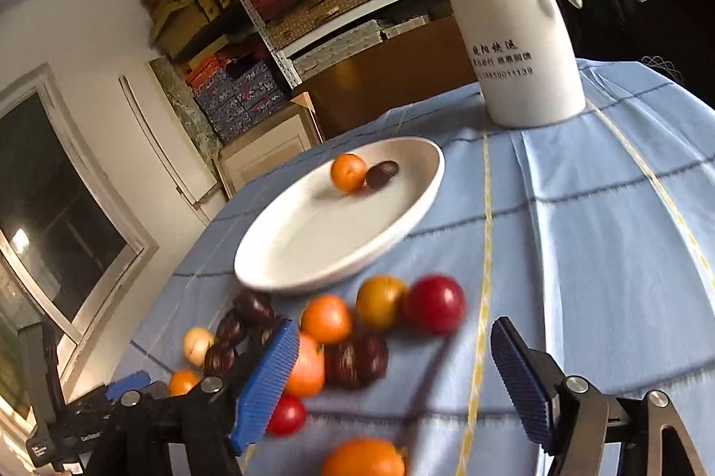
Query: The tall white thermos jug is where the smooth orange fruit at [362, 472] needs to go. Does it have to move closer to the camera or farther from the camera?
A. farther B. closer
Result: A.
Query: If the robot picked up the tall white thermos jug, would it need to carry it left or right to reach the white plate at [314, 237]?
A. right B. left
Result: B.
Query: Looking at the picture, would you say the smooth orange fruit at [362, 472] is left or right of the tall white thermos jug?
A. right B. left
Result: B.
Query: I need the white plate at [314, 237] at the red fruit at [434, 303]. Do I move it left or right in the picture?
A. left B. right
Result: B.
